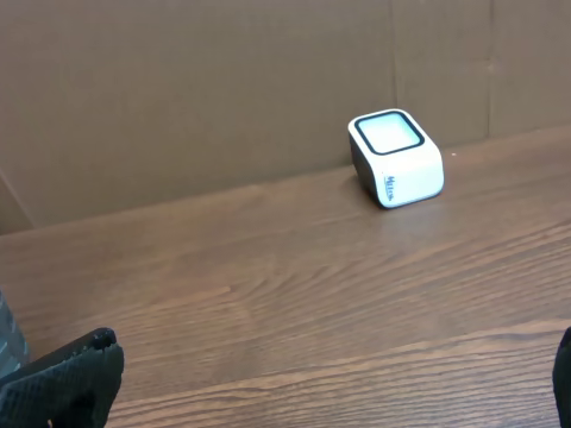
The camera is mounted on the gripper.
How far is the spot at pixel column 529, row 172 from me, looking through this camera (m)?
Approximately 0.480 m
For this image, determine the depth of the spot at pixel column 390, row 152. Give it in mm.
Approximately 467 mm
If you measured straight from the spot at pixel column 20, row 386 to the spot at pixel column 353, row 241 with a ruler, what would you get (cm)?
Approximately 38.4 cm
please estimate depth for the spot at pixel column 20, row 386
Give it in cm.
Approximately 6.9 cm
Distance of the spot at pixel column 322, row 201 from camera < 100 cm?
Yes
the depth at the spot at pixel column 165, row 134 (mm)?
Approximately 627 mm
